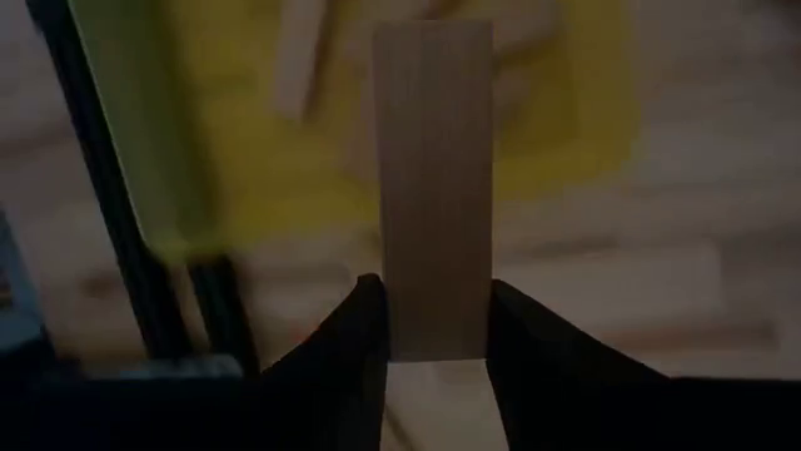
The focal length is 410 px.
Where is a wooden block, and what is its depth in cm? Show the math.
Location: (432, 55)
Opposite edges: (380, 192), (490, 189)
Apparent size = sqrt((490 - 380)^2 + (192 - 189)^2) = 110 px
Real size ≈ 2.5 cm
Distance = focal length * real size / apparent size = 410 * 2.5 / 110 = 9.3 cm
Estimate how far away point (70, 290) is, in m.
0.317
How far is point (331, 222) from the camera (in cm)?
26.8
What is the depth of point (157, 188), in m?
0.238
